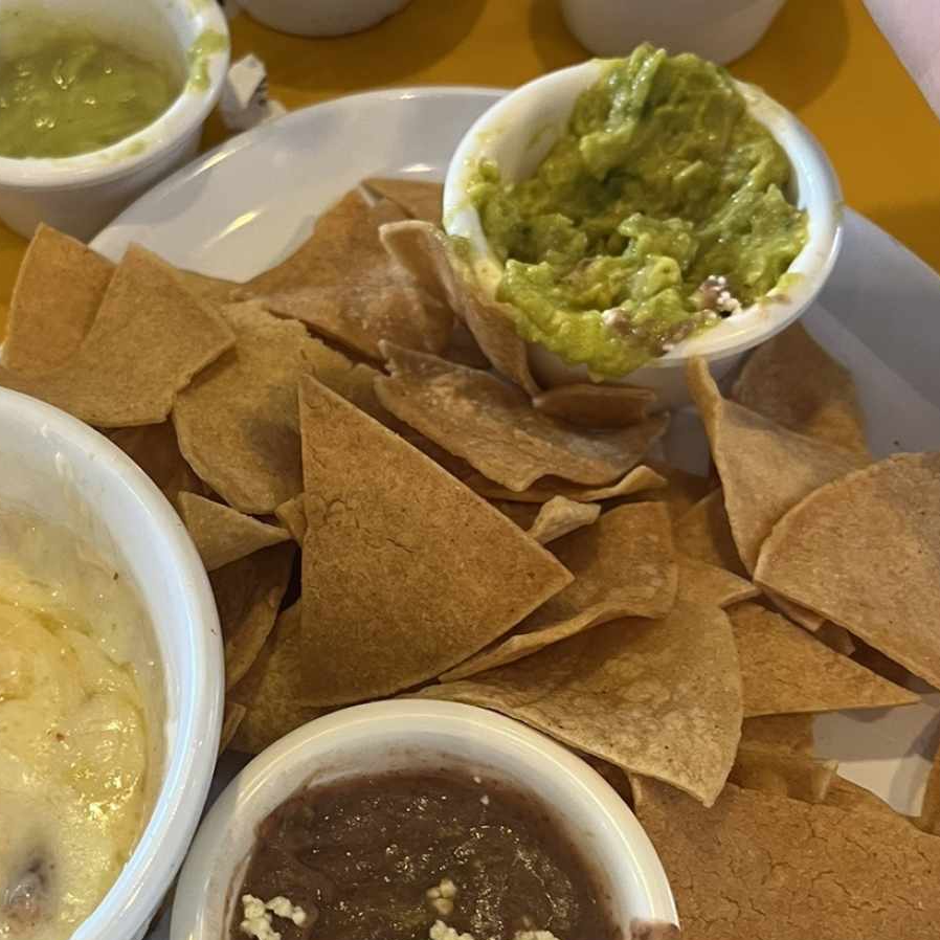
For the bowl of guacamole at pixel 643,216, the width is 8 centimeters.
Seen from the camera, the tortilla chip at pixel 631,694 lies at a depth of 34 centimeters.
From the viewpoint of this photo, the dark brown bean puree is 32 centimeters away.
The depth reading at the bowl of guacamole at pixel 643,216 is 38 centimeters.
